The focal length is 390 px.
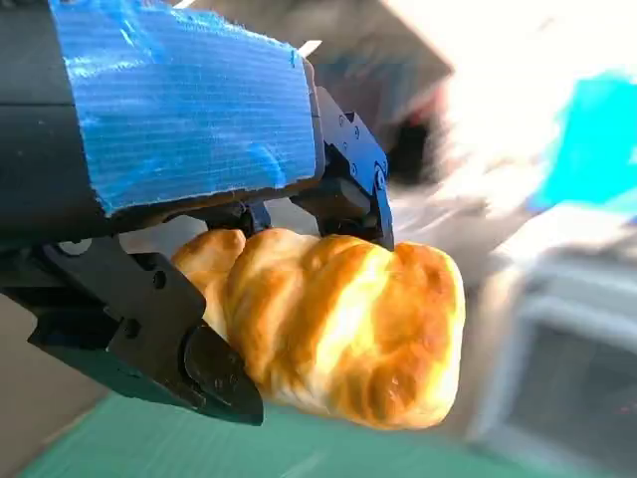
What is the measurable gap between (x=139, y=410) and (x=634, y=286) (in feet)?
3.16

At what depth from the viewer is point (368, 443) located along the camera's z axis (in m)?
0.33

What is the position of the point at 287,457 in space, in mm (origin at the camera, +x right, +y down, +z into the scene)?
(-24, 170, 305)

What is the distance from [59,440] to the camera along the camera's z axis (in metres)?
0.28

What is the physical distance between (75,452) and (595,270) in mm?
964

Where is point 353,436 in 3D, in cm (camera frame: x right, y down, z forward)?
(3.2, 17.0, 33.9)

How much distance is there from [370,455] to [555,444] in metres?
0.84

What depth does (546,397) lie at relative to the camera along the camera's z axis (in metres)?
0.90

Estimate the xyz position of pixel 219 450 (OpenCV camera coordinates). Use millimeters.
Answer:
(-76, 162, 301)

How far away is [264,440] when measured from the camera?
319mm

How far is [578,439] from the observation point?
2.933ft

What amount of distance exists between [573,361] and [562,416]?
0.14 m

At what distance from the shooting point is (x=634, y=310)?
82.6 cm

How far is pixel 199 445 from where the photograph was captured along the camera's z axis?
0.30 m

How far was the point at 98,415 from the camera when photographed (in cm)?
31.2

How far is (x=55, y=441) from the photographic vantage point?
28.1 cm

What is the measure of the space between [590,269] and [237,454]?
85.8 cm

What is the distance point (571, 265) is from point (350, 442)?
74.9 cm
